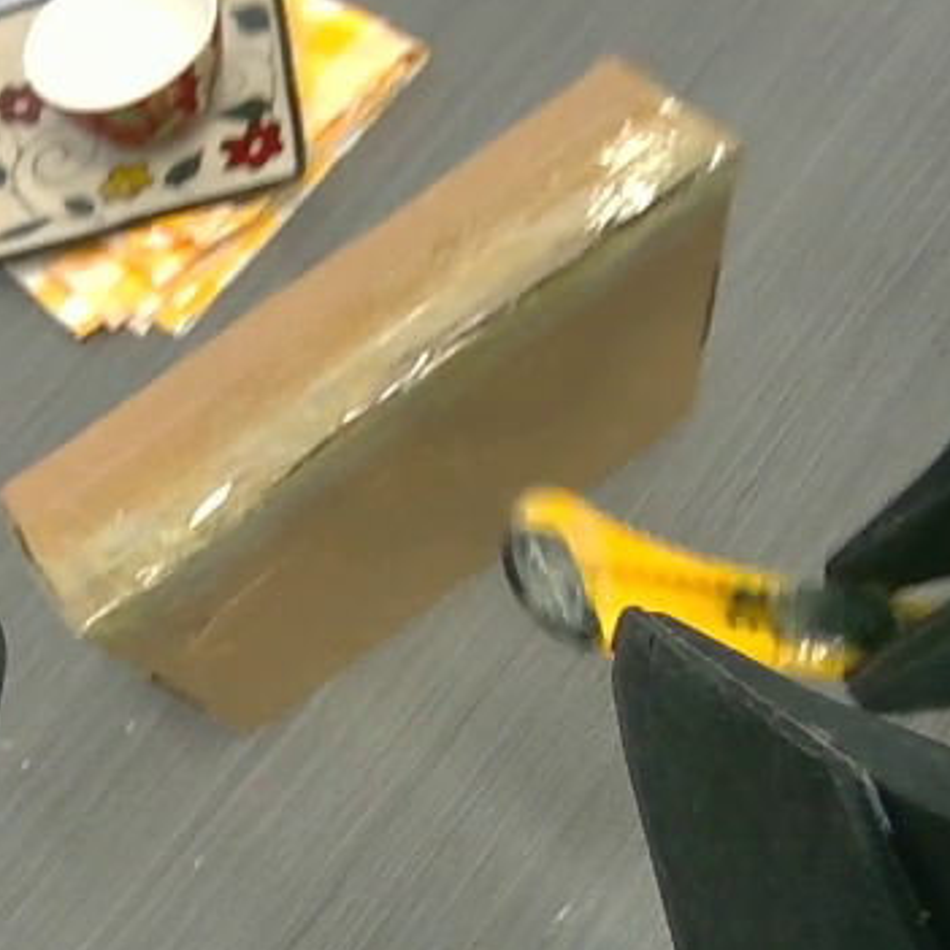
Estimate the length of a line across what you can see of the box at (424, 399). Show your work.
Real size ≈ 25.2 cm
Edge pixels: (90, 639), (735, 177)
Size in the image = √((735 − 90)² + (639 − 177)²) = 793 px
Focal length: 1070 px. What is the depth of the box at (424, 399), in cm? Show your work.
Distance from the camera = focal length × real size ÷ size in the image = 1070 × 25.2 ÷ 793 = 34.0 cm
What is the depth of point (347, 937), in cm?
44.2
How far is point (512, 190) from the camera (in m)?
0.345
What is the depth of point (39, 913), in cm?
47.8
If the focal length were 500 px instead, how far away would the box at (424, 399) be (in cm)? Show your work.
Distance from the camera = focal length × real size ÷ size in the image = 500 × 25.2 ÷ 793 = 15.9 cm
